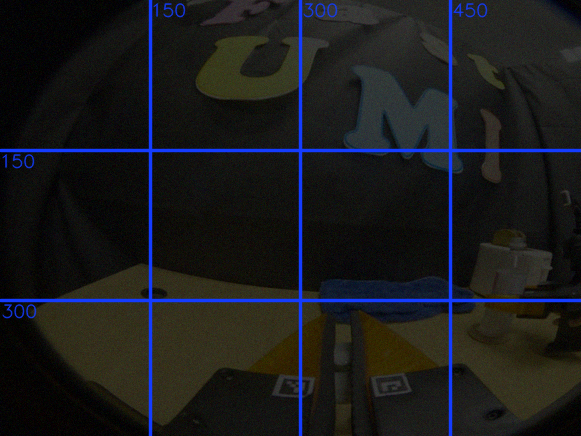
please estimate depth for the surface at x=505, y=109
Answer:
around 467 mm
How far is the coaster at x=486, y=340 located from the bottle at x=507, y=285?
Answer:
around 119 mm
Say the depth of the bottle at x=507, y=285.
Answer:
around 210 mm
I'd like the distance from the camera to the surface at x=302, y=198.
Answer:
around 494 mm
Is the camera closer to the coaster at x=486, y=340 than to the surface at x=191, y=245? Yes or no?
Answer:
yes
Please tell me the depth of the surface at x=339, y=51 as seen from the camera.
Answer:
around 493 mm
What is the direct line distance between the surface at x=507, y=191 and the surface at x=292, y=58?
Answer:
around 833 mm
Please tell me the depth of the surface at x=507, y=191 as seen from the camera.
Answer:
around 477 mm
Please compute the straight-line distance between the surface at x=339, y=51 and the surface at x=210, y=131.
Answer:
around 468 mm
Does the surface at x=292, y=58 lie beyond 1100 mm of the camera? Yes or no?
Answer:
no
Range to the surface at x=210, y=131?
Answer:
around 477 mm
